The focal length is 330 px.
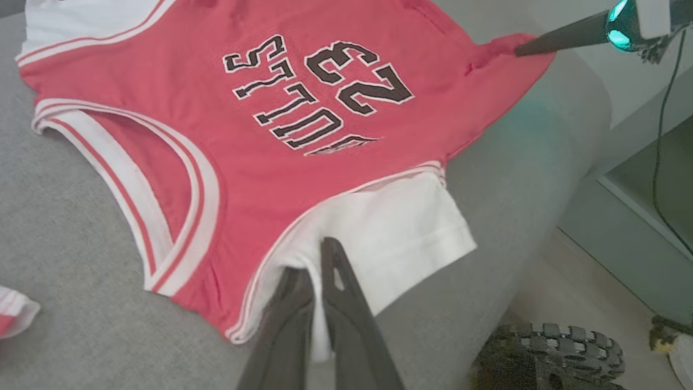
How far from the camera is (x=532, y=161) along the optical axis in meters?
0.38

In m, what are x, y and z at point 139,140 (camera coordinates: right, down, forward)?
(-0.146, -0.039, 0.226)

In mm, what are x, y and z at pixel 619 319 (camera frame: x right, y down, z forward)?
(630, 288, 781)

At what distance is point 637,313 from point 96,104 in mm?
1101

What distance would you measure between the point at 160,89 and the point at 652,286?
3.387 ft

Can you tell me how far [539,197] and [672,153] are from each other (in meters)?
0.51

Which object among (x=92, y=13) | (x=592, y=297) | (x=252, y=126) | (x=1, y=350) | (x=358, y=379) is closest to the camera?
(x=358, y=379)

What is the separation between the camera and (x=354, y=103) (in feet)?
1.00

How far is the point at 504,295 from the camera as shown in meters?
0.29

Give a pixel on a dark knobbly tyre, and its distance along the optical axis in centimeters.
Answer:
(561, 361), 47.7 centimeters

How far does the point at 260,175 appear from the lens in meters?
0.23

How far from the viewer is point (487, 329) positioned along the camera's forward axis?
26.8cm

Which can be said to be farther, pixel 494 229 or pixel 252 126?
pixel 494 229

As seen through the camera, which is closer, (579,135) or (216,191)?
(216,191)

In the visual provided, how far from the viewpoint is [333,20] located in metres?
0.37

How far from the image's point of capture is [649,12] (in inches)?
10.73

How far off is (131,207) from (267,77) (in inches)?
6.29

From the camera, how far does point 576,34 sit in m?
0.33
